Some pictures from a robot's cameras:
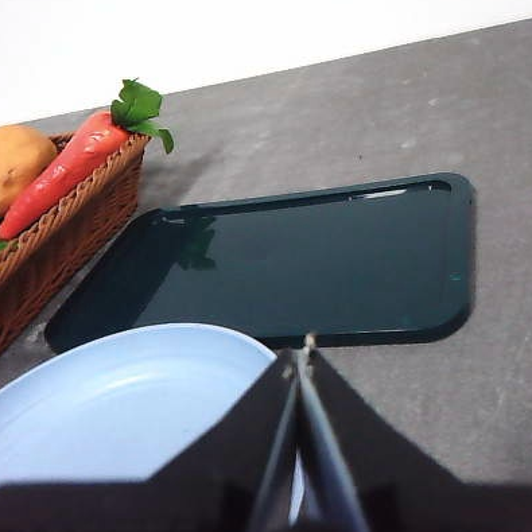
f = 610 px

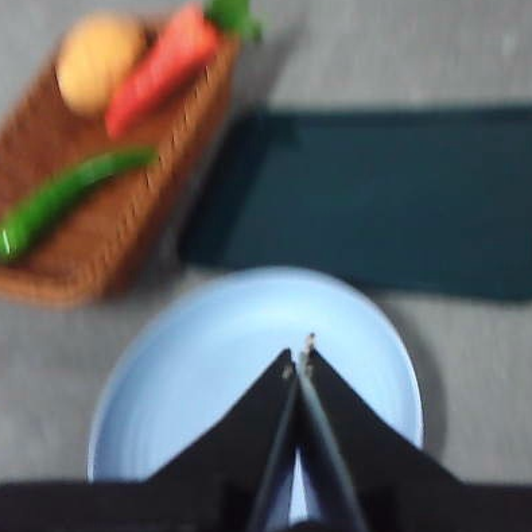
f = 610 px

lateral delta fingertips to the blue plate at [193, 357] 7.1 centimeters to the left, approximately.
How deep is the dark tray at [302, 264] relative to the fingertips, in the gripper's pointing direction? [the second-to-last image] 24.7 centimeters.
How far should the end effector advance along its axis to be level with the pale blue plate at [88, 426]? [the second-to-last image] 14.9 centimeters in the pointing direction.
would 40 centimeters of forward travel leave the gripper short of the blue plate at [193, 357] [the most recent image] no
